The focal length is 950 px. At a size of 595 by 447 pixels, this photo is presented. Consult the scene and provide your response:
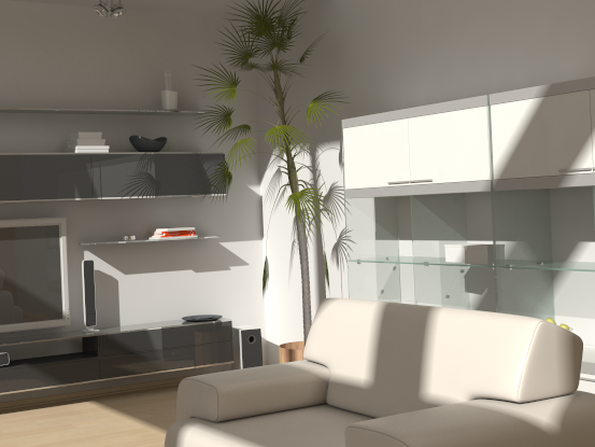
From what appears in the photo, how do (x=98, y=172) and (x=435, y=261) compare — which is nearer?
(x=435, y=261)

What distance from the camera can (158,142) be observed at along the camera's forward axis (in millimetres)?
6578

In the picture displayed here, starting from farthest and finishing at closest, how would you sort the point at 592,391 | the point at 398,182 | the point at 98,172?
the point at 98,172 > the point at 398,182 > the point at 592,391

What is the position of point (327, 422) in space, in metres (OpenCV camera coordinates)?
(0.11, 0.75, 3.61)

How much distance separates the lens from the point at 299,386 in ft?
12.7

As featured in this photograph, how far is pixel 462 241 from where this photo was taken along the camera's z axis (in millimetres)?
5464

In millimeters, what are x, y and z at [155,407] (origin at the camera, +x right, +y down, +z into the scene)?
(-910, 1177, 6094)

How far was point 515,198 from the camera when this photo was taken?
15.9 feet

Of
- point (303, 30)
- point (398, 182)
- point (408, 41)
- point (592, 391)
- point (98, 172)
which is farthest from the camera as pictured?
point (303, 30)

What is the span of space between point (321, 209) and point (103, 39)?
6.36 feet

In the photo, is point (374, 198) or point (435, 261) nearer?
point (435, 261)

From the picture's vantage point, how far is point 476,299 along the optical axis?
215 inches

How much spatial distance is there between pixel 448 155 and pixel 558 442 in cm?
225

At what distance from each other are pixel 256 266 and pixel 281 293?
0.32 metres

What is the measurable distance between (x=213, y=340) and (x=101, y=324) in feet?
2.60

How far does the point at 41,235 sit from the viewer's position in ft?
20.6

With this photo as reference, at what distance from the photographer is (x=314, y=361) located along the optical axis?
4044 mm

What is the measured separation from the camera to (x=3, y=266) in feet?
20.1

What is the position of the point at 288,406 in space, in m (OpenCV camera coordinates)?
(-0.04, 0.73, 3.84)

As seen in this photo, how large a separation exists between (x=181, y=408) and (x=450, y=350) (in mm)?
1183

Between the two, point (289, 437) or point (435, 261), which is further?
point (435, 261)

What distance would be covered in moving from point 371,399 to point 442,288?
183 cm

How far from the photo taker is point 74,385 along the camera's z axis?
6486mm
